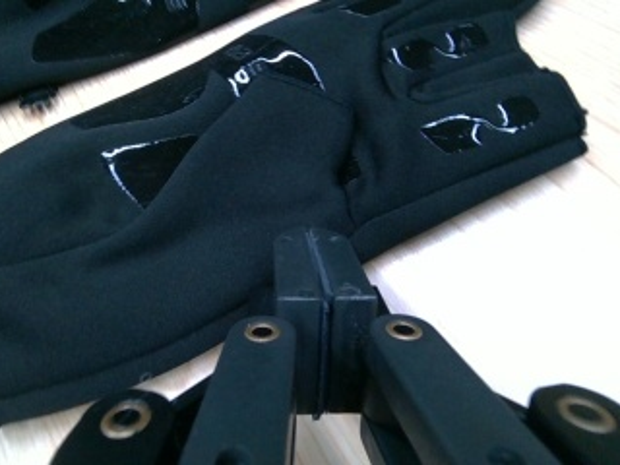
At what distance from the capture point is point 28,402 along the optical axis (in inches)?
3.69

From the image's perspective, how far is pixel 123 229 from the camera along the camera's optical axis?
0.368 feet

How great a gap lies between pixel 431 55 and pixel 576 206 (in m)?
0.066

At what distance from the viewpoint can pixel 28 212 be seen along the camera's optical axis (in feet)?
0.369

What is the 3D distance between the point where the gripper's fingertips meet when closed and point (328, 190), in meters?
0.023

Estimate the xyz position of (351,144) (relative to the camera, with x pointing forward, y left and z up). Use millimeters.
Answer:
(130, -12, 27)

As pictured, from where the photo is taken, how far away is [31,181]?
0.117 metres

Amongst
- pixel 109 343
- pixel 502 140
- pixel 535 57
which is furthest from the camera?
pixel 535 57

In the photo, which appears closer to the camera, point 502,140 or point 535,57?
point 502,140

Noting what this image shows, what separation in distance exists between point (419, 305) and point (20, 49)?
175 mm

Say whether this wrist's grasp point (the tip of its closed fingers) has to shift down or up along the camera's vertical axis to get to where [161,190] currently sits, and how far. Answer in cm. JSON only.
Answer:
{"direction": "up", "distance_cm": 2.1}

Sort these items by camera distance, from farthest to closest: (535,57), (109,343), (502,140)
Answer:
(535,57) > (502,140) > (109,343)

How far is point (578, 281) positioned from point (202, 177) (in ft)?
0.342

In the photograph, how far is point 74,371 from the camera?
0.096 meters

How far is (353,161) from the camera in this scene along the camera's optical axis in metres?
0.127

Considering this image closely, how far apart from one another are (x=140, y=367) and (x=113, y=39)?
0.134 m

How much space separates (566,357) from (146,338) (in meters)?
0.103

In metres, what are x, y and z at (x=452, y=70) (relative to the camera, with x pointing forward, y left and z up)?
(0.144, -0.047, 0.054)

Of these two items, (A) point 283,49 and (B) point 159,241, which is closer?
(B) point 159,241

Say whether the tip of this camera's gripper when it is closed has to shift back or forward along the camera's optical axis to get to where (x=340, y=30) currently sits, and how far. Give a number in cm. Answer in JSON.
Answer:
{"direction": "forward", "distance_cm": 3.6}

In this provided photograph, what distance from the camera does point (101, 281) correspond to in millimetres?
105

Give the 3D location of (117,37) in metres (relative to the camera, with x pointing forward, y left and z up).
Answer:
(0.164, 0.078, 0.079)

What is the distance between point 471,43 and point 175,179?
0.362 feet

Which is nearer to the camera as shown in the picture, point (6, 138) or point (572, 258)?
point (572, 258)

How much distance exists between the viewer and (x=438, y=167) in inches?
4.74

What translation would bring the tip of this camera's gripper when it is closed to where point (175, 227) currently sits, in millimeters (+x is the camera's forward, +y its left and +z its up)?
(1, 36, 10)

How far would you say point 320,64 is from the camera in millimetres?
140
